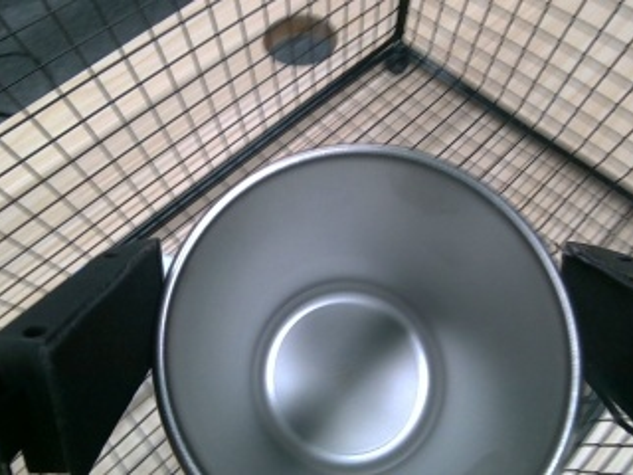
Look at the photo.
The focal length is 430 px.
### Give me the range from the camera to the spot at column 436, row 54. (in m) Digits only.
0.27

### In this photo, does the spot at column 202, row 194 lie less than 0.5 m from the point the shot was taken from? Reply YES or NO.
YES.

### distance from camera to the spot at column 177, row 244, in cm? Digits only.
22

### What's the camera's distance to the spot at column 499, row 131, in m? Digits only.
0.25

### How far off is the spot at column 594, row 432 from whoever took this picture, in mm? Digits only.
179

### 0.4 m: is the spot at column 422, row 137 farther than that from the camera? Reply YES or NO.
NO.

